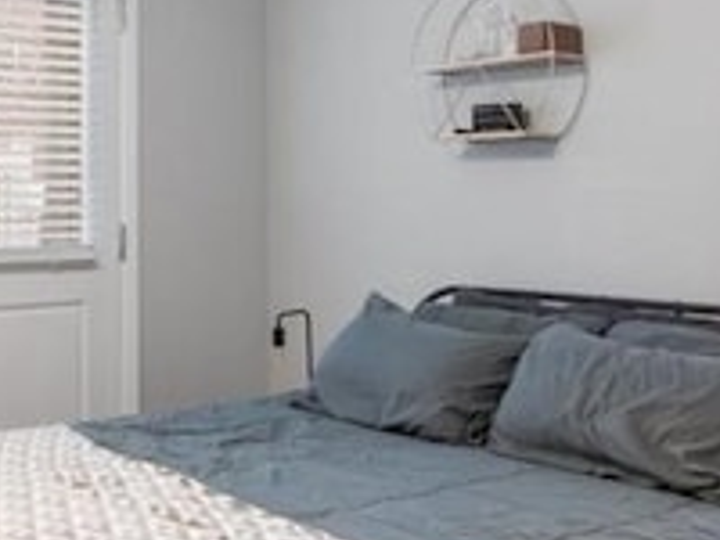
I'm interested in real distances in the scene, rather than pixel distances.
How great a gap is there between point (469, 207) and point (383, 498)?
63.7 inches

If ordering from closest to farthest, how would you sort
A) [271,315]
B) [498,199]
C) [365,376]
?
[365,376] < [498,199] < [271,315]

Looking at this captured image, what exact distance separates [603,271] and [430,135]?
2.54 feet

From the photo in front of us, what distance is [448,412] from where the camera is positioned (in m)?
2.92

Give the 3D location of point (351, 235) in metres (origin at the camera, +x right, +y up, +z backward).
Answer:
(-0.04, 0.12, -4.19)

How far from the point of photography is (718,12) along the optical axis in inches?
124

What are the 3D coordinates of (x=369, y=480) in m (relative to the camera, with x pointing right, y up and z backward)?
(0.01, -0.43, -2.45)

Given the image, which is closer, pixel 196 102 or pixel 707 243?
pixel 707 243

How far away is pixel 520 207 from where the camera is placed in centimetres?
363

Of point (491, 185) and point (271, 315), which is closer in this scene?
point (491, 185)

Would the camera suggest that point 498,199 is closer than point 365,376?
No

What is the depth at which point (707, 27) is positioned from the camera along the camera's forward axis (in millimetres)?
3166

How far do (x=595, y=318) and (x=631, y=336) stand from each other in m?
0.25

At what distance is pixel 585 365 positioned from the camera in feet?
9.03

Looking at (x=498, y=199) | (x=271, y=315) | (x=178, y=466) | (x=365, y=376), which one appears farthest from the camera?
(x=271, y=315)

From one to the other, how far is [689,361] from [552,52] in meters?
1.09

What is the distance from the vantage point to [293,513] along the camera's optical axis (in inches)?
85.9

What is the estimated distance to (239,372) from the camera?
445cm

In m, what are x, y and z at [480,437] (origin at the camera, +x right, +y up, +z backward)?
(0.27, -0.39, -2.89)

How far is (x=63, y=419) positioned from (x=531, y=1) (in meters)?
2.04

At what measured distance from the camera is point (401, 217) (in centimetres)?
400

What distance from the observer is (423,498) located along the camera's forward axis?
2.33 meters

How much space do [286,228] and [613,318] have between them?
1.54 meters
